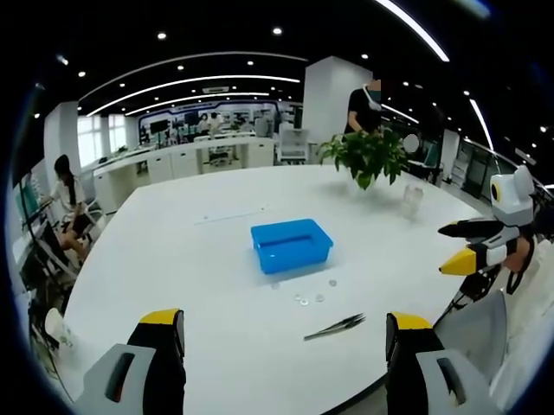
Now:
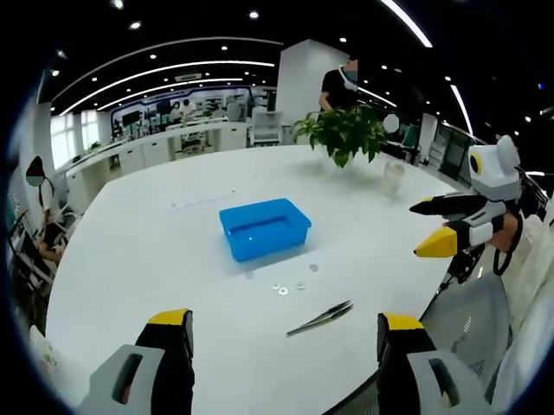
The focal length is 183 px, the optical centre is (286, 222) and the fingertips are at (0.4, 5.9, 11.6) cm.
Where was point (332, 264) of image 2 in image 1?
[351, 280]
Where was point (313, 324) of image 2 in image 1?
[328, 331]
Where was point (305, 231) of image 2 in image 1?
[327, 250]
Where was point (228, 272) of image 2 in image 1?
[254, 283]
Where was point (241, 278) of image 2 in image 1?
[266, 289]
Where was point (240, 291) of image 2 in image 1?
[264, 300]
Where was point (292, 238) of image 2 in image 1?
[315, 255]
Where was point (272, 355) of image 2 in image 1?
[289, 357]
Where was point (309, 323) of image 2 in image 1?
[324, 330]
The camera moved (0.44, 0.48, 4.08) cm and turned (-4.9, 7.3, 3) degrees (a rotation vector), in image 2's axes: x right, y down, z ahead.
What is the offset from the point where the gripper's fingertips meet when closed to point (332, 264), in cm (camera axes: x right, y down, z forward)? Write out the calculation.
Same point in image 1: (351, 280)
Lens distortion: small
With the camera's turn undone = (351, 280) rotated by (4.9, -7.3, -3) degrees = (327, 259)
Parallax in x = 327 - 332 = -5 px, too small to triangulate
Depth ~ 35.5 cm
Right of the camera ~ 9.3 cm
Down from the camera ~ 8.3 cm
From the fingertips = (right, down, depth) - fingertips = (9.3, 8.3, 35.5) - (0.4, 5.9, 11.6) = (8.9, 2.4, 23.9) cm
Would closing now pinch that exact spot? no
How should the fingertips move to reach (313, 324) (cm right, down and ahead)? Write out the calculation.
Same point in image 1: (328, 331)
Lens distortion: too large to triangulate
Depth ~ 25.0 cm
Right of the camera ~ 4.1 cm
Down from the camera ~ 15.7 cm
From the fingertips = (right, down, depth) - fingertips = (4.1, 15.7, 25.0) - (0.4, 5.9, 11.6) = (3.7, 9.8, 13.4) cm
Would closing now pinch that exact spot? no
